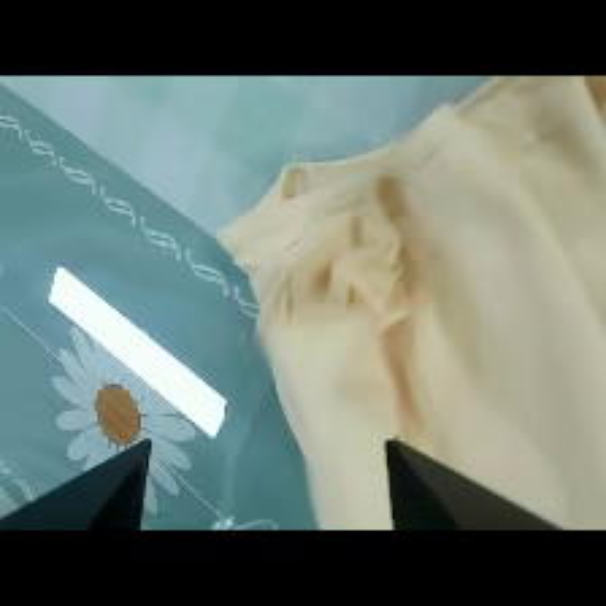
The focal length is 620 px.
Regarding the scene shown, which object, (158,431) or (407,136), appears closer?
(407,136)

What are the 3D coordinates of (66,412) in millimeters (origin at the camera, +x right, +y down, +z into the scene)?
(-135, 52, 427)

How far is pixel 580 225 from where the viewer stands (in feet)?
0.764

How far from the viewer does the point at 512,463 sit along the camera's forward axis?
263 millimetres

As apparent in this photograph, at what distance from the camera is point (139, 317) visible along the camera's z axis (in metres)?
0.371

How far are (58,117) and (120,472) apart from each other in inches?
11.24

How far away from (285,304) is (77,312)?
0.172m

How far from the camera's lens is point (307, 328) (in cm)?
28.4

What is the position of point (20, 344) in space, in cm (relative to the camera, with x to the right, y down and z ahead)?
(-17.3, 0.6, 44.2)

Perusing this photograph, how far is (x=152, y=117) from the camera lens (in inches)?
13.20

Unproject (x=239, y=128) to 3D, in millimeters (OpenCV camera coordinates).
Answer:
(-12, -103, 307)

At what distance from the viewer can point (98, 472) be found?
165mm

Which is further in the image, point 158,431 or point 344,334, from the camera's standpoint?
point 158,431

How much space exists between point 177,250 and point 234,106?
0.273ft

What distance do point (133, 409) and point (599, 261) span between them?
270mm

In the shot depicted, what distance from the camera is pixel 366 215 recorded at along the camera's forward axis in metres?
0.273

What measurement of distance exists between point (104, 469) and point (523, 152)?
0.189m

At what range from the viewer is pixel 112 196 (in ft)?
1.199

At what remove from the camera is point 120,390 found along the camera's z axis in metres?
0.393

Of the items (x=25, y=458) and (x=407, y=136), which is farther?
(x=25, y=458)

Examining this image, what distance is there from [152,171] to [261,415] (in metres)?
0.147
